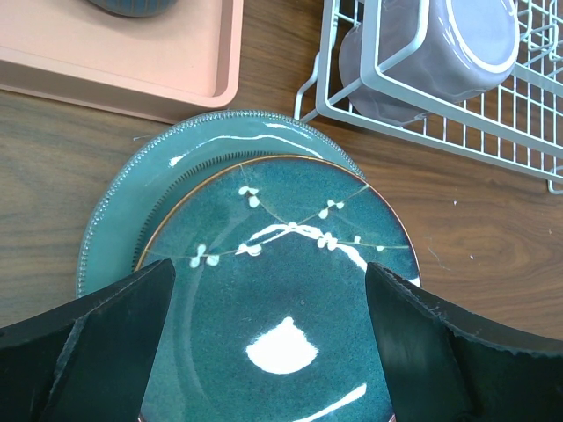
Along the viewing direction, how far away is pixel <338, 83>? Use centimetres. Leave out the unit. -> 27.1
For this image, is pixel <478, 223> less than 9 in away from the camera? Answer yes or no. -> No
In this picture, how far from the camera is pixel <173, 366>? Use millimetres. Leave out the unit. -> 191
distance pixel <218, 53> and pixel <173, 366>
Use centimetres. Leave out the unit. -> 21.0
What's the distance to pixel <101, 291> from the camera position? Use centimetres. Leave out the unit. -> 10.4
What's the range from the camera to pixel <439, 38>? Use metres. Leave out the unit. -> 0.187
